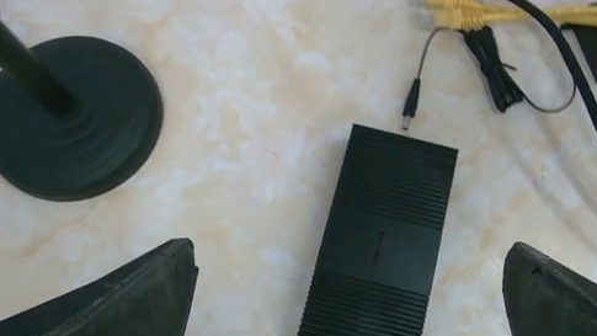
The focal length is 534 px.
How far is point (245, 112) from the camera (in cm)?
34.6
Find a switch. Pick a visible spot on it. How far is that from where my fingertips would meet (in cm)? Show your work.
Where the fingertips would meet: at (343, 256), depth ~ 14.9 cm
Switch: at (383, 254), depth ~ 29.5 cm
Ahead = object depth - fingertip depth = 29.5 - 14.9 = 14.6 cm
Right of the fingertips ~ 2.2 cm
Down from the fingertips ~ 1.8 cm
Total distance = sqrt(ahead**2 + right**2 + down**2) = sqrt(14.6**2 + 2.2**2 + 1.8**2) = 14.9 cm
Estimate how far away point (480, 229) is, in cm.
32.8
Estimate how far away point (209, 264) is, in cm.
31.6
